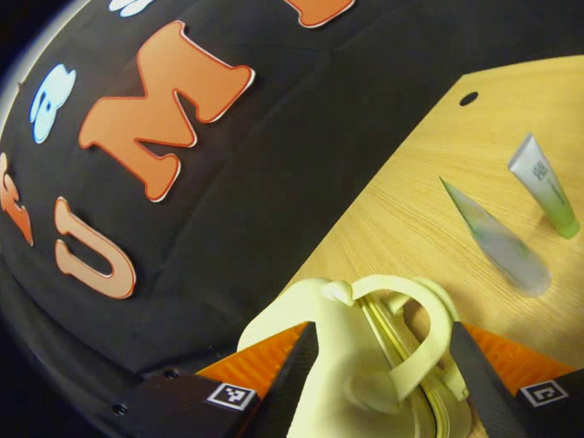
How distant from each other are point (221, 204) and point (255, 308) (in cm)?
31.9

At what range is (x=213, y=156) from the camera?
0.51m

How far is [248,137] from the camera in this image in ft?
1.66

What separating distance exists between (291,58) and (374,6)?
9.46 inches

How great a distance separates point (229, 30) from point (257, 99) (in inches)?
7.45

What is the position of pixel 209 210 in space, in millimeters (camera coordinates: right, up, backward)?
(-175, 17, -550)

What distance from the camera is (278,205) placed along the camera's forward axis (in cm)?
57.0

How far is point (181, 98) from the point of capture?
459 millimetres

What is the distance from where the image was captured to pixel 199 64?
1.422ft

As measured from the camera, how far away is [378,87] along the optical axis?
0.49 meters

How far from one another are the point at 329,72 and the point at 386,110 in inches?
6.15

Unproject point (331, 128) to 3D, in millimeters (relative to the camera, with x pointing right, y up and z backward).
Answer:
(71, 207, -520)

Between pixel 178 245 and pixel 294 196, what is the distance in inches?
11.28

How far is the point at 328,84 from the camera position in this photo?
481 millimetres

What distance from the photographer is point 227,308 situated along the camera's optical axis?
0.66 meters

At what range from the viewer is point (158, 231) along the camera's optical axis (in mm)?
547

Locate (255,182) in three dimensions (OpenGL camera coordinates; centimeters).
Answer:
(-7.5, 8.0, -54.3)

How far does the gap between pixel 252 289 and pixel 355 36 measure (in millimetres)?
684
